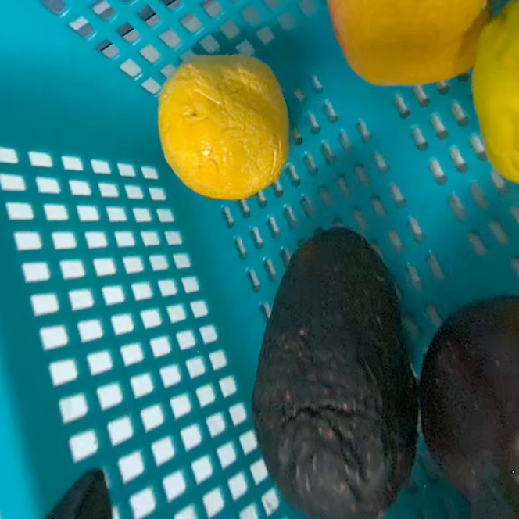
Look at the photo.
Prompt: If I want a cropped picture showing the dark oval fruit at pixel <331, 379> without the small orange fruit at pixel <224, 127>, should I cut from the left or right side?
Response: Left

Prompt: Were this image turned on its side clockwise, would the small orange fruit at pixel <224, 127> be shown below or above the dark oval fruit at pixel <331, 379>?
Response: Above

